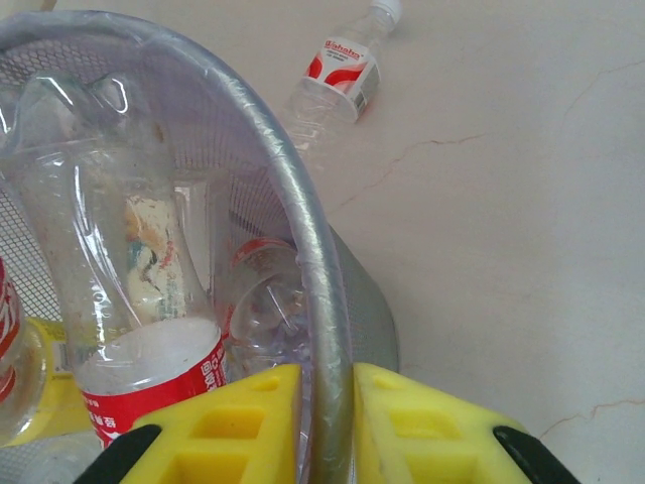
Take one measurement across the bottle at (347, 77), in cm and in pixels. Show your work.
Real size ≈ 6.7 cm
Edge pixels: (314, 57), (373, 94)
Size in pixels = √((373 - 314)² + (94 - 57)²) = 70 px
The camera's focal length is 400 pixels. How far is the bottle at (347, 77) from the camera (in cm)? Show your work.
Depth = focal length · real size / size in pixels = 400 · 6.7 / 70 = 38.3 cm
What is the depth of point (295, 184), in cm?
9.3
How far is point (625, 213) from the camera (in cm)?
31.9
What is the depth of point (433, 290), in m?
0.35
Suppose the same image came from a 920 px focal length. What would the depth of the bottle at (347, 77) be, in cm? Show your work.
Depth = focal length · real size / size in pixels = 920 · 6.7 / 70 = 88.1 cm
